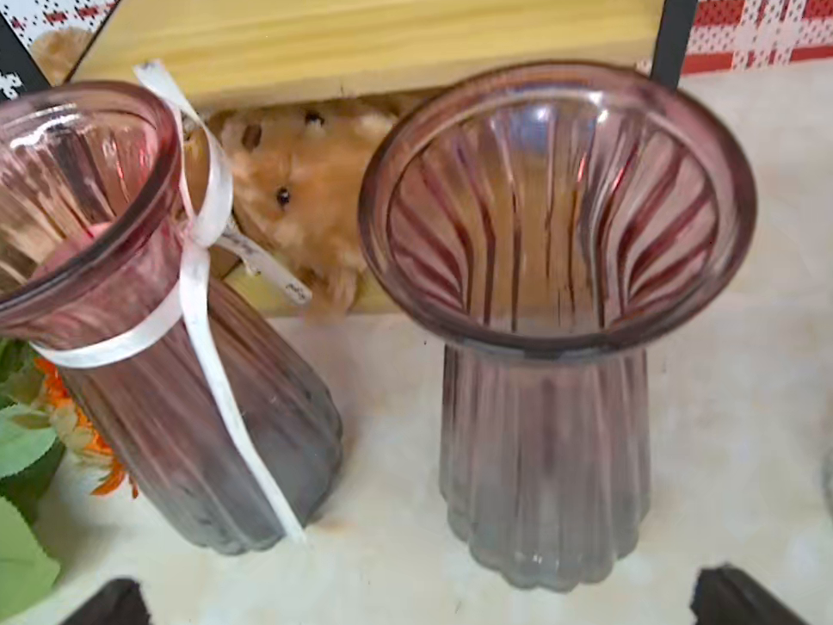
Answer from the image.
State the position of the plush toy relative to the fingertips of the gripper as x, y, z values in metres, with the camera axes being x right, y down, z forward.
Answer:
(-0.067, -0.108, 0.240)
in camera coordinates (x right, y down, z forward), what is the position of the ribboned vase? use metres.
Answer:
(-0.095, 0.009, 0.185)
